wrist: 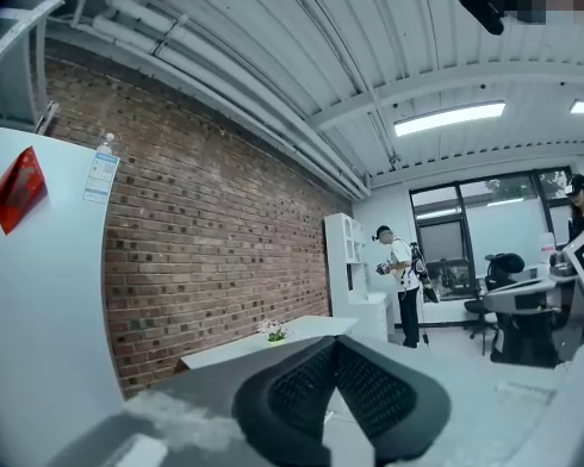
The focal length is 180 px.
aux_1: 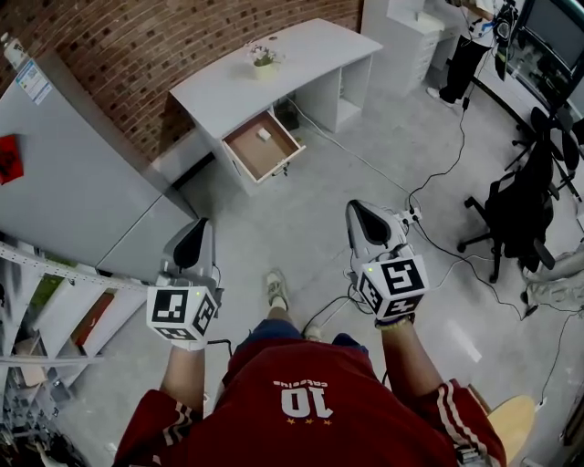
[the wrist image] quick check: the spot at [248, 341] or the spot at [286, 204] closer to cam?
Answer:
The spot at [248, 341]
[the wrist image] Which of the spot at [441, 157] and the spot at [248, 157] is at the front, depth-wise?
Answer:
The spot at [248, 157]
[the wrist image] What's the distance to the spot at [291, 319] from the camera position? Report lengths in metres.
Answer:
1.62 metres
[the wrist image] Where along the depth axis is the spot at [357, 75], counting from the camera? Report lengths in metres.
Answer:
1.30 metres
